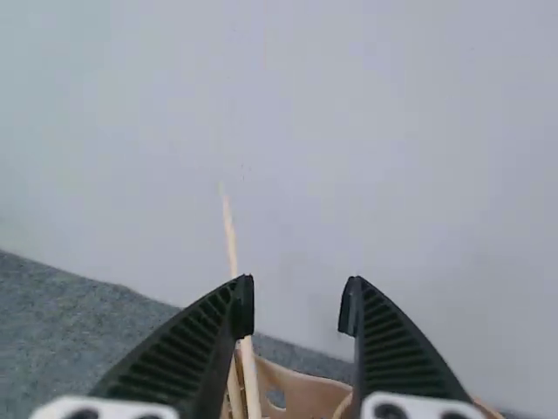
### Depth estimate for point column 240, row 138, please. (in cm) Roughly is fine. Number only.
31

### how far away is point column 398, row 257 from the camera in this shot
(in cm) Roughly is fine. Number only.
32

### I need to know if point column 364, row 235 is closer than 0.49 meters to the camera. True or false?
true

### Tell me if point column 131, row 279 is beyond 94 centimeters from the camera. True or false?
false

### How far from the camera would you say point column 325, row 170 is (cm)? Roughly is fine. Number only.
30

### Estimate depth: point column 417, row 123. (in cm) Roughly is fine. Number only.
27

